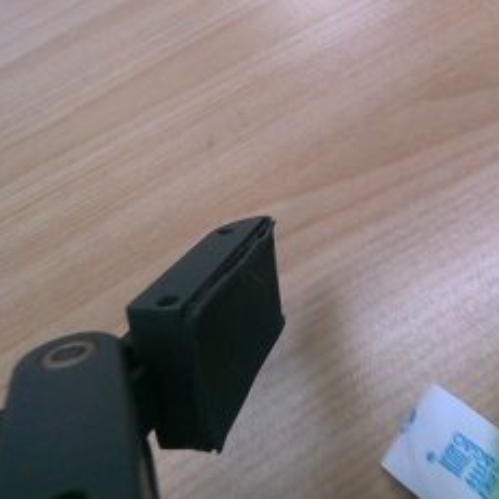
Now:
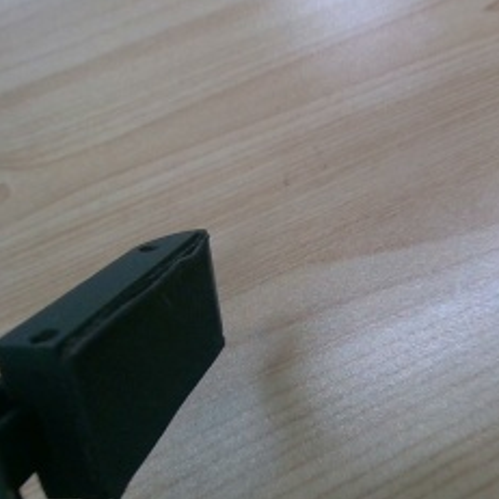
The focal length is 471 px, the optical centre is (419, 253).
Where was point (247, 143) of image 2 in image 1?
[173, 113]
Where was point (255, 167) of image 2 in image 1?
[182, 133]
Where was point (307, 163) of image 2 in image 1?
[229, 123]
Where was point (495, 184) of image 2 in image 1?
[404, 120]
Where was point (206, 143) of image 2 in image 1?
[136, 118]
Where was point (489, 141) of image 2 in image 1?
[397, 81]
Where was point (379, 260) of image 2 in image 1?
[297, 203]
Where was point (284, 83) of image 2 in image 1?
[204, 53]
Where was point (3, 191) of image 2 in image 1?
out of view
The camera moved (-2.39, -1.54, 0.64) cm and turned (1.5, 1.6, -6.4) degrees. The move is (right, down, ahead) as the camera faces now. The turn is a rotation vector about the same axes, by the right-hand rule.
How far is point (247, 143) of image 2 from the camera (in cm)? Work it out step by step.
In image 1: (173, 113)
Lens distortion: small
Without the rotation = (173, 113) rotated by (-1.5, -1.6, 6.4) degrees = (175, 97)
Disparity in x = 175 - 247 = -72 px
Pixels from centre = 175 - 419 = -244 px
Depth = (focal length * move right - pixels from centre * move ahead) / disparity = (471 * (-2.39) - (-244) * 0.64) / (-72) = (-1125.69 - (-156.16)) / (-72) = -969.53 / (-72) = 13.5 cm
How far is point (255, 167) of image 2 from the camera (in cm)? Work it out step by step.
In image 1: (182, 133)
Lens distortion: small
Without the rotation = (182, 133) rotated by (-1.5, -1.6, 6.4) degrees = (181, 118)
Disparity in x = 181 - 255 = -74 px
Pixels from centre = 181 - 419 = -238 px
Depth = (focal length * move right - pixels from centre * move ahead) / disparity = (471 * (-2.39) - (-238) * 0.64) / (-74) = (-1125.69 - (-152.32)) / (-74) = -973.37 / (-74) = 13.2 cm
